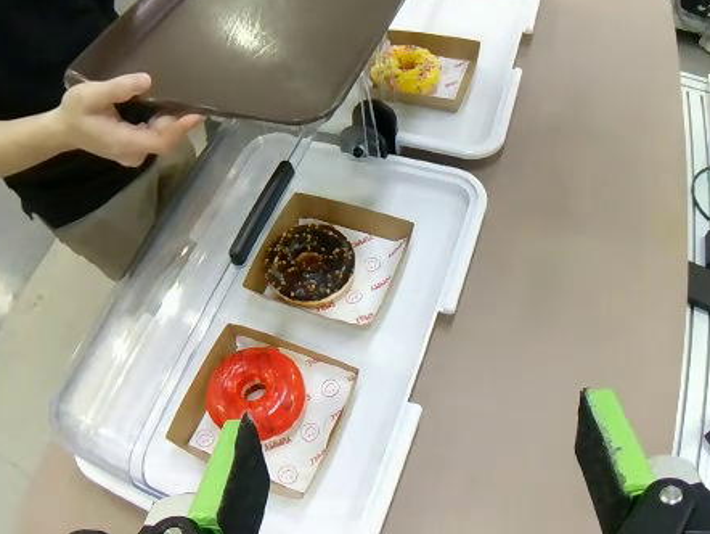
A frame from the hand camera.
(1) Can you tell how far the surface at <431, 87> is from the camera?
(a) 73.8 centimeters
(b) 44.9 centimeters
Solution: (a) 73.8 centimeters
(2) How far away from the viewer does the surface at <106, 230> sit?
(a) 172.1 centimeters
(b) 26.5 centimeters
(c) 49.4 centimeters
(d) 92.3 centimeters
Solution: (d) 92.3 centimeters
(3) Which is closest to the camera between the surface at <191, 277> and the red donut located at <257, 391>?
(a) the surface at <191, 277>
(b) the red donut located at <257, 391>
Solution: (b) the red donut located at <257, 391>
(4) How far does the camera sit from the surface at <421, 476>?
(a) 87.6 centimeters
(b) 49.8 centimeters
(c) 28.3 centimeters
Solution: (b) 49.8 centimeters
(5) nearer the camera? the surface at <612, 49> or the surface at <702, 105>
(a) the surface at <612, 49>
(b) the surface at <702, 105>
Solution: (a) the surface at <612, 49>
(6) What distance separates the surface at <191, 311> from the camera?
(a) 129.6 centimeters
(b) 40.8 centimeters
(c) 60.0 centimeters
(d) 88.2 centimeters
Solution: (c) 60.0 centimeters
